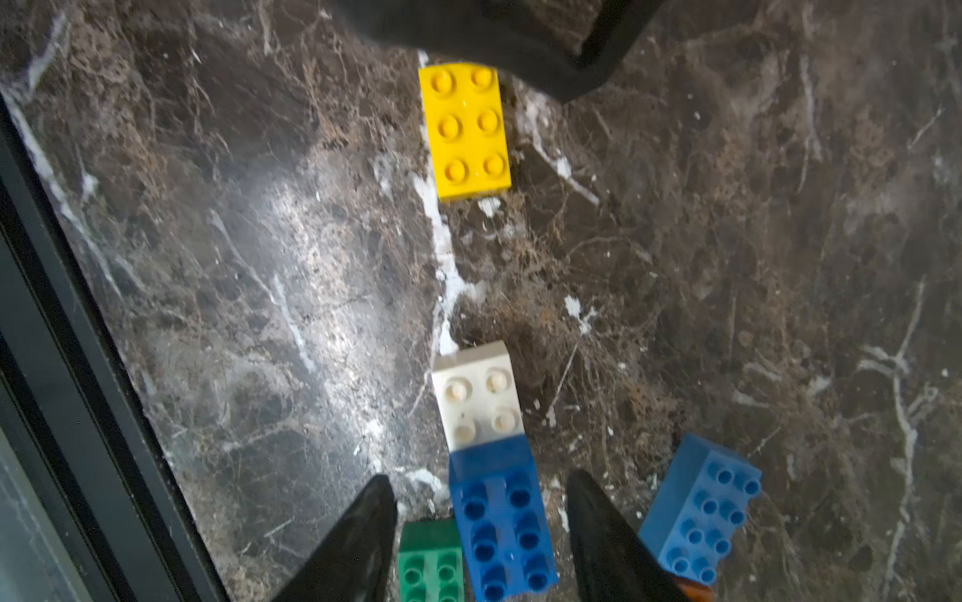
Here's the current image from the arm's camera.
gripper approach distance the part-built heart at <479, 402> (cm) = 4
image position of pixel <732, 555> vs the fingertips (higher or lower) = lower
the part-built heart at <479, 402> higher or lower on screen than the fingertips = higher
